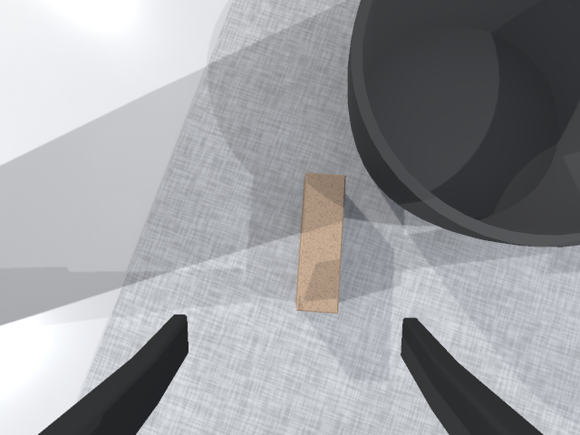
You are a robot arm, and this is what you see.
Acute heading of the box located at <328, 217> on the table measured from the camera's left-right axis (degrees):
86
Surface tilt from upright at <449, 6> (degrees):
15
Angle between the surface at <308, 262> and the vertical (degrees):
90
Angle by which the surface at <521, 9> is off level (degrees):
75
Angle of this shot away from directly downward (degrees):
5
